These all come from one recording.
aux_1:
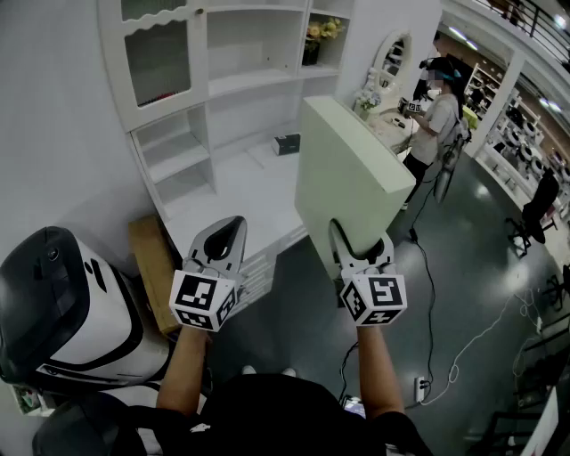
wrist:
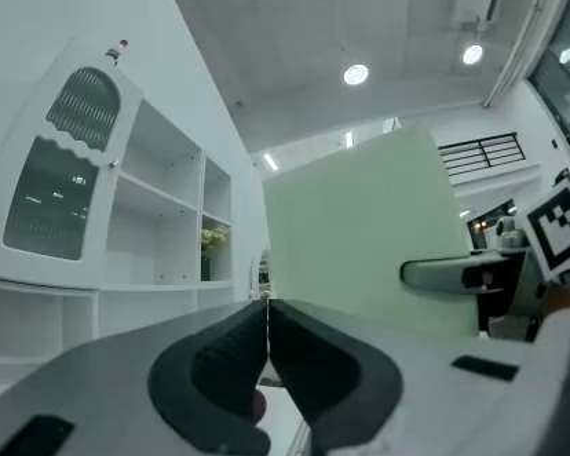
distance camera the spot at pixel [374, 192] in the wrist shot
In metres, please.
approximately 0.235 m
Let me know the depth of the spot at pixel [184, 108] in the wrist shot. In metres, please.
approximately 1.149 m
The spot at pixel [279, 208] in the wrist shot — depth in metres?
approximately 0.275 m
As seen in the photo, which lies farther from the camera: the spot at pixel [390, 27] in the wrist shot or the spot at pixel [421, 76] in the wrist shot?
the spot at pixel [421, 76] in the wrist shot
